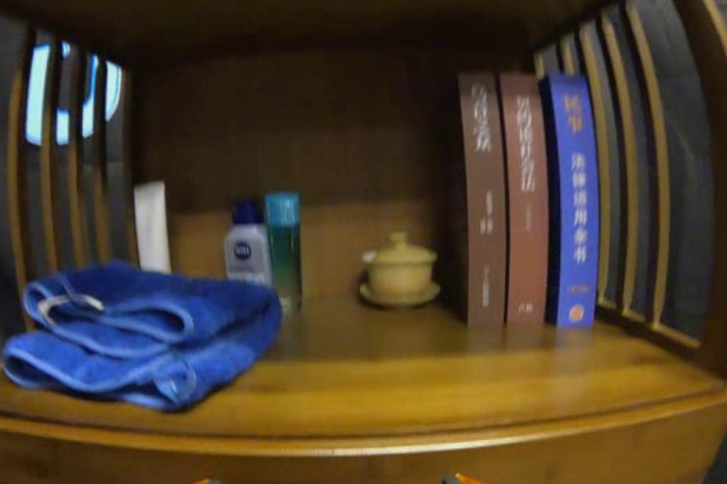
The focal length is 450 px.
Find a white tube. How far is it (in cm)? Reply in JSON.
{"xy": [152, 225], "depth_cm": 48.0}
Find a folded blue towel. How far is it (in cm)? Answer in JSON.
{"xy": [137, 334], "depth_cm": 28.9}
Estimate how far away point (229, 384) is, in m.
0.302
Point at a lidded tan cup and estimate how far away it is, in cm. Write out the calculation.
Position in the image: (402, 270)
Edge pixels: (363, 270), (432, 270)
Size in pixels = 432 - 363 = 69 px
True size ≈ 7.3 cm
Depth = focal length * true size / size in pixels = 450 * 7.3 / 69 = 47.6 cm
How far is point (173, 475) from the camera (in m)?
0.231
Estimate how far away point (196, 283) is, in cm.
38.2
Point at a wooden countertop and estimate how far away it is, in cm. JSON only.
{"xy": [435, 368], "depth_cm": 31.3}
